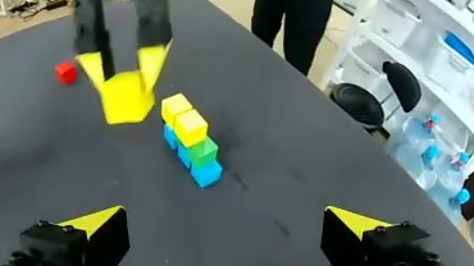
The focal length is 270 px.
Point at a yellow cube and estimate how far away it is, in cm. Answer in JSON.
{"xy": [191, 125], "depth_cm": 32.6}
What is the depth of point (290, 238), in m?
0.339
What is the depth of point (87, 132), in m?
0.386
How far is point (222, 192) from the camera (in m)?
0.369
